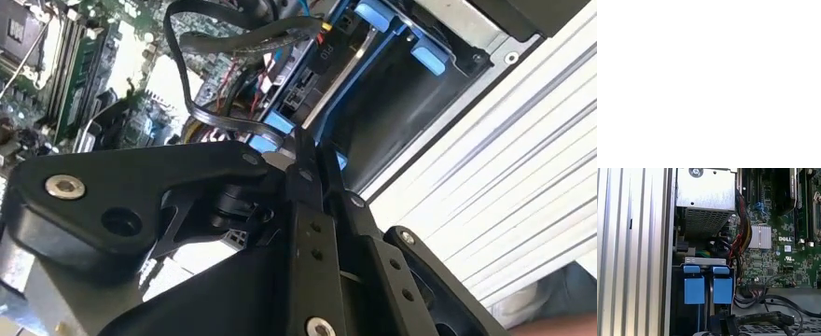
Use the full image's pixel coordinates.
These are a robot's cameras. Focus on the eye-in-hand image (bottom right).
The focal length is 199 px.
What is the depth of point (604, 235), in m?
0.347
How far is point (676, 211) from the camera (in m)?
0.215
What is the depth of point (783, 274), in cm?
36.6
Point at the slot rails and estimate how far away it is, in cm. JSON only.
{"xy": [705, 261], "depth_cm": 20.9}
